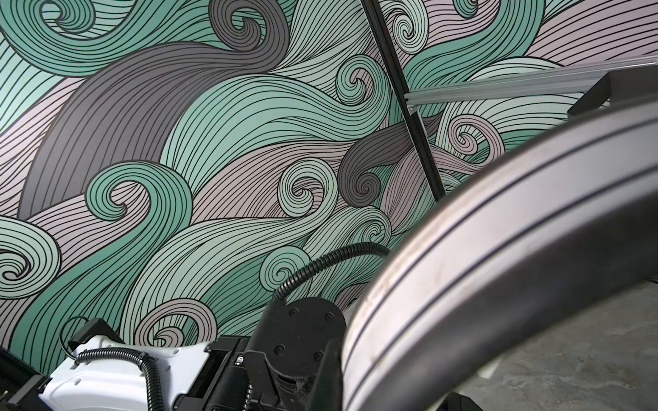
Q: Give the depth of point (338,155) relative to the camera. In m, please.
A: 0.790 m
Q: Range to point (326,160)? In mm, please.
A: 779 mm
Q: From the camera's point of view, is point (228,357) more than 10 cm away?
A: yes
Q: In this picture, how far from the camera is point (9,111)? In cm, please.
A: 52.5 cm
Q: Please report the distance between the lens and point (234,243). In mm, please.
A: 733 mm
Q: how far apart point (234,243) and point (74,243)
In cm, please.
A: 29.7 cm
